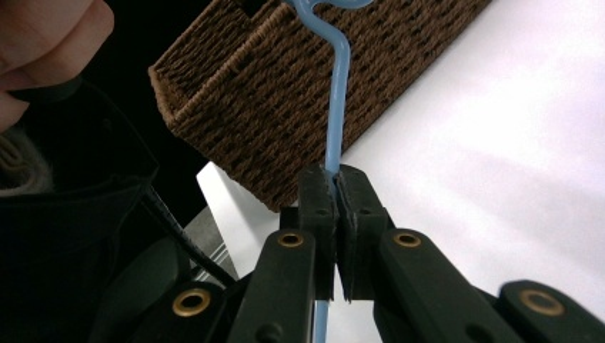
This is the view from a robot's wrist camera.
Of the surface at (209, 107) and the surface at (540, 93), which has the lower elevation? the surface at (540, 93)
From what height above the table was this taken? 17.7 centimetres
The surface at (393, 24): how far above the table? 5.5 centimetres
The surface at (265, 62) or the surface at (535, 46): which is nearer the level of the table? the surface at (535, 46)
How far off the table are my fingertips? 9.8 centimetres
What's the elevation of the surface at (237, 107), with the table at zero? 9.7 centimetres
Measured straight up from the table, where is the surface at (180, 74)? 8.6 centimetres
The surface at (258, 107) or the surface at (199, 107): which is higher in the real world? the surface at (199, 107)
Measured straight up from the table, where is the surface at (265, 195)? 3.0 centimetres
